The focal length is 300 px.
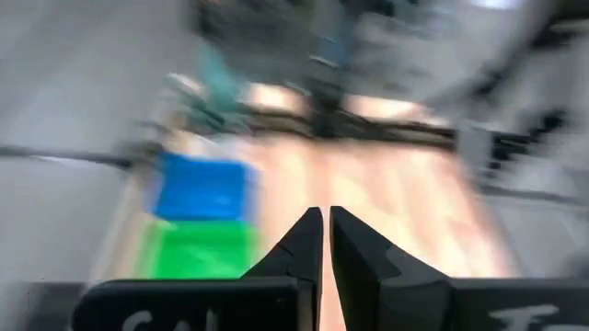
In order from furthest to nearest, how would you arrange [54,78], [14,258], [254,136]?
[54,78]
[14,258]
[254,136]

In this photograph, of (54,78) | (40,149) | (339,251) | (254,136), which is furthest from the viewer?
(54,78)

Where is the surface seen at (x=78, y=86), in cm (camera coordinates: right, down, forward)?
(-148.3, -55.4, 200.1)

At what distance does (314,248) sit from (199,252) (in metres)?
0.427

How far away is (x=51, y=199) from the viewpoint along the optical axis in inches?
57.62

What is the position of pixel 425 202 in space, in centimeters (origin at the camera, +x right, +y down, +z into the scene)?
(24.1, 6.5, 55.7)

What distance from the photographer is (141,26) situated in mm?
2583

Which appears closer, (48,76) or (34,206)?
(34,206)

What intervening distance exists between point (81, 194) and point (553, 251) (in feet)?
7.978

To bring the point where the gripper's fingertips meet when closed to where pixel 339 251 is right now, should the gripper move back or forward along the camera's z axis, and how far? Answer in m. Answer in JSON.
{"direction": "back", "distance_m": 0.022}

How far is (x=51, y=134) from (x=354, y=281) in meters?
2.187

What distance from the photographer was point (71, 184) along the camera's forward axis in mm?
1530

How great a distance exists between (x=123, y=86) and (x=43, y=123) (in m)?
0.517

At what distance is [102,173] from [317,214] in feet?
6.023

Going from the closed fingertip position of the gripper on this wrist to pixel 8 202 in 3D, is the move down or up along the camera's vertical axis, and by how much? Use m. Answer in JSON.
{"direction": "down", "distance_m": 0.148}

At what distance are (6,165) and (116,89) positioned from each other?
0.759m

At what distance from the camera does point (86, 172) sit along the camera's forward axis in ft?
5.215

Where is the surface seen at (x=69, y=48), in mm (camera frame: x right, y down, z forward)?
(-1753, -926, 2268)

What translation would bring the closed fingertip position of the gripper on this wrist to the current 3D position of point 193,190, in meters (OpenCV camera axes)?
(-0.191, 0.020, 0.411)

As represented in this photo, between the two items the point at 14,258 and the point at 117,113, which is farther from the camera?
the point at 117,113

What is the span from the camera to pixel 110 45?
92.58 inches

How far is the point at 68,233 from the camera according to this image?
1.355 metres

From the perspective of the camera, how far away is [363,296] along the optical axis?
0.223 feet

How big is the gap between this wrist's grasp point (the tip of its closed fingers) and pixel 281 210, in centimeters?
41.3

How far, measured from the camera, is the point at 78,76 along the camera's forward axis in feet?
6.773

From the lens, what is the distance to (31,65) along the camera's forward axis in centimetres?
209.3
